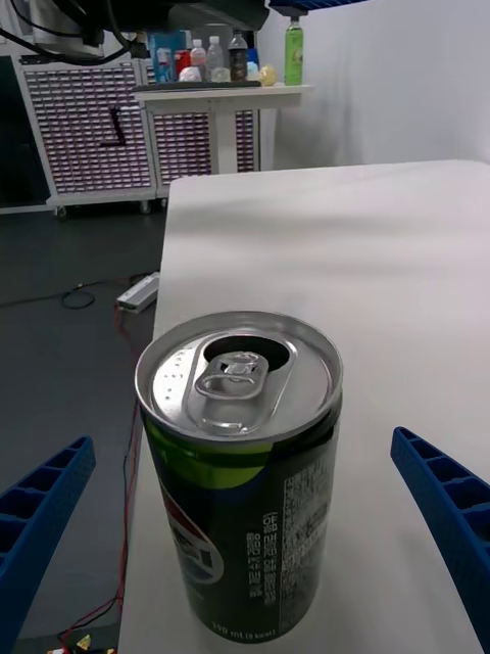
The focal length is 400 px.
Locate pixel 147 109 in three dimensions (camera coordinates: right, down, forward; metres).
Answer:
(-0.323, -0.762, 1.377)

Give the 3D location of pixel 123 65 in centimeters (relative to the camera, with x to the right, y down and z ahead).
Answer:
(-86.0, -192.8, 289.4)

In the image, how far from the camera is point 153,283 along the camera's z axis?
2156mm

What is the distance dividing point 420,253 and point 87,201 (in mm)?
3388

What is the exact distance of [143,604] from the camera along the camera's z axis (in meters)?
0.15

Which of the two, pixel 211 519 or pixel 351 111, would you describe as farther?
pixel 351 111

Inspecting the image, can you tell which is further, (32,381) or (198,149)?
(198,149)

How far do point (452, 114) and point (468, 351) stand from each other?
0.82 meters

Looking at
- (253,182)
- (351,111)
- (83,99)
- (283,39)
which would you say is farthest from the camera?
(83,99)

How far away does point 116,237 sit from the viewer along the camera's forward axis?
2.91 m

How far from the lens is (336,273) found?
0.38 meters

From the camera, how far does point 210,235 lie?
480 millimetres

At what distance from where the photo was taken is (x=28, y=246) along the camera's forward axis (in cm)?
283.0

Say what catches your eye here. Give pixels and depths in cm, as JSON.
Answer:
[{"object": "white stand carrying bottles", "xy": [223, 98], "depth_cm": 136.2}]

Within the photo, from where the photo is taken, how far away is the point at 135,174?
331.6cm

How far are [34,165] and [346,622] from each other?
150.84 inches

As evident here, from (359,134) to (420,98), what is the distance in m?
0.39

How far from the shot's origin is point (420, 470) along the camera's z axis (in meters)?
0.12
